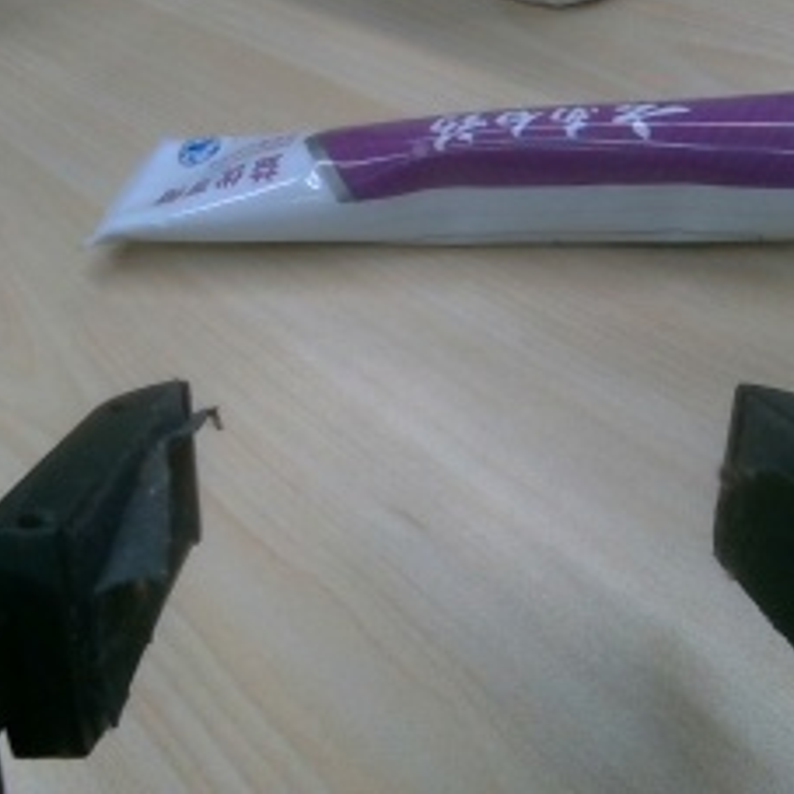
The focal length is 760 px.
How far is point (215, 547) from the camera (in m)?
0.157
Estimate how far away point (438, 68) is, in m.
0.240
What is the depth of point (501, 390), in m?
0.166
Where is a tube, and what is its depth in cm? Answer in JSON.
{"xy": [788, 166], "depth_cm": 15.1}
